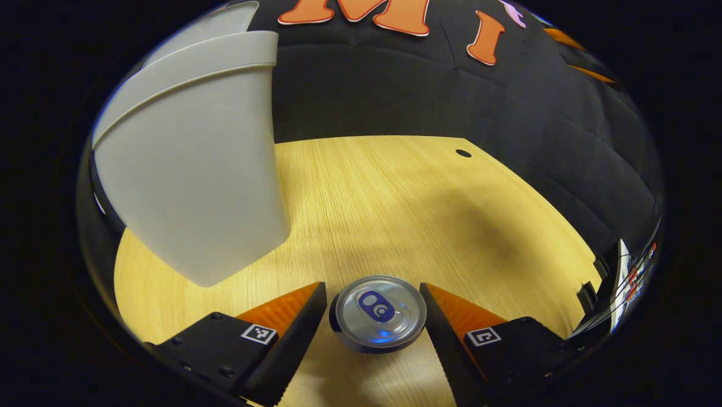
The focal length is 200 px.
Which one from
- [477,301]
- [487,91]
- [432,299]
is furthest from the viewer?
[487,91]

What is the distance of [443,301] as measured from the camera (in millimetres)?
106

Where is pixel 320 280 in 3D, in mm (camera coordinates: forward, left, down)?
(216, 50, 106)

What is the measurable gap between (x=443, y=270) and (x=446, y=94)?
0.57 metres

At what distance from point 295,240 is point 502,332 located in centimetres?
26.4

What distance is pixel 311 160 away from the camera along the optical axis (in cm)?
44.3

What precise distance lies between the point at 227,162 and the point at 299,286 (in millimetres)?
173

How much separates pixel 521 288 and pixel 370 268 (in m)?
0.24

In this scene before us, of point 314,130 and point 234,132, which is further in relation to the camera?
point 314,130

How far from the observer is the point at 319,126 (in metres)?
0.48

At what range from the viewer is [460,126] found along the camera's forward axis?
0.60 metres

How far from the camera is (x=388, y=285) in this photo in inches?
4.53

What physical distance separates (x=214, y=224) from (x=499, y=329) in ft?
0.79

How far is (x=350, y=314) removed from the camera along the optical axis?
10.0 cm

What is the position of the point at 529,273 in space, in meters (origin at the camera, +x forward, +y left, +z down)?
(0.216, -0.283, 0.131)

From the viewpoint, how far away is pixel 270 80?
13.0 centimetres

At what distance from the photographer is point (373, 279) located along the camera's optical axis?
0.388 feet

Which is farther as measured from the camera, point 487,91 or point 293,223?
point 487,91

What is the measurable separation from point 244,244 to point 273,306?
134mm

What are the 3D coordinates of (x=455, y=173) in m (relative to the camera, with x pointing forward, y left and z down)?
(0.438, -0.233, -0.086)

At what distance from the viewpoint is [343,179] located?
389 mm

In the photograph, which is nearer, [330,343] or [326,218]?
[330,343]

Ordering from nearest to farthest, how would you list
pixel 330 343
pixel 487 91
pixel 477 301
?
pixel 330 343
pixel 477 301
pixel 487 91
